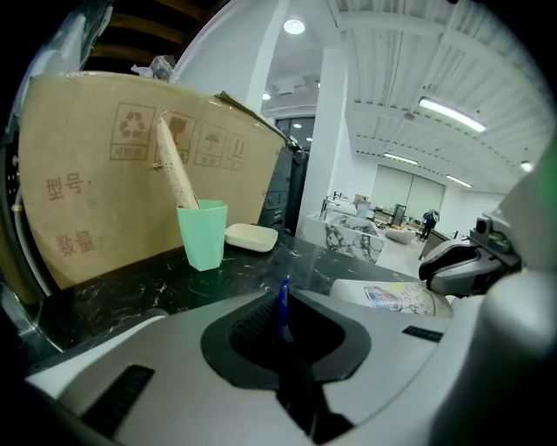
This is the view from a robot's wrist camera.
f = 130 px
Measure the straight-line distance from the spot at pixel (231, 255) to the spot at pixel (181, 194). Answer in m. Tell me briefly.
About 0.130 metres, straight-line.

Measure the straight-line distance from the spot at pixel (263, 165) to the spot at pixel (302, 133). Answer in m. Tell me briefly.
About 5.357 metres, straight-line.

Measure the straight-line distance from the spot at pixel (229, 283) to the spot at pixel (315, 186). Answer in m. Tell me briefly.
About 1.188 metres, straight-line.

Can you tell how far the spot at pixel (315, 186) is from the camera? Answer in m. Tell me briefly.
Around 1.193 metres.

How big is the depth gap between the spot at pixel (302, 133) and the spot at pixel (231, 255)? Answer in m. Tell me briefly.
4.212 metres, approximately.

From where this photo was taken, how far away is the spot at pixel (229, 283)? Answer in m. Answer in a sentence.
I'd say 0.162 metres.

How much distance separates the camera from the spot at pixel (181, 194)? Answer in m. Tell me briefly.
0.131 metres from the camera.

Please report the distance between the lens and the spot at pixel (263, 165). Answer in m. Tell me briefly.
About 0.328 metres from the camera.

